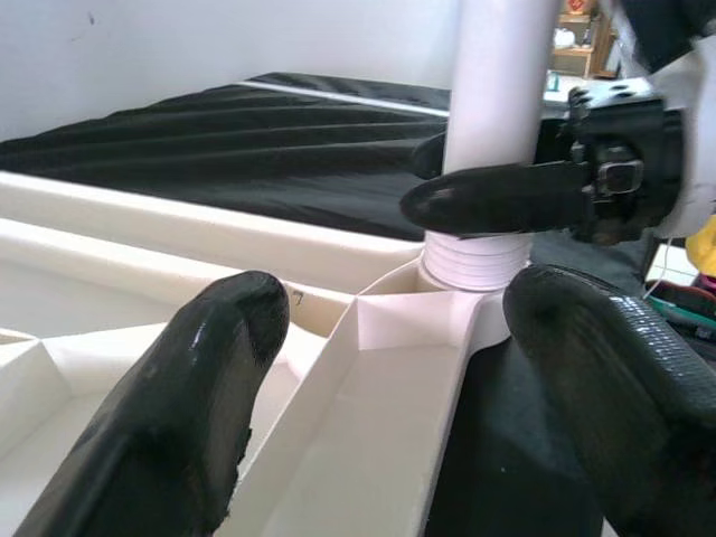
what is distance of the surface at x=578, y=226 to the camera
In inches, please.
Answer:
6.7 inches or so.
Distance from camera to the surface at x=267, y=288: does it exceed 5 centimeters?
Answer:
Yes.
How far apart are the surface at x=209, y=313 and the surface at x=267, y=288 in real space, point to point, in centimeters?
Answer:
~2.2 centimeters
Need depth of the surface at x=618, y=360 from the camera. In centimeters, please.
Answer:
I'd say 6.5 centimeters.
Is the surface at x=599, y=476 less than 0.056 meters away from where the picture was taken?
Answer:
No.
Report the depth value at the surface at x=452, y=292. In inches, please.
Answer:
It's 8.0 inches away.
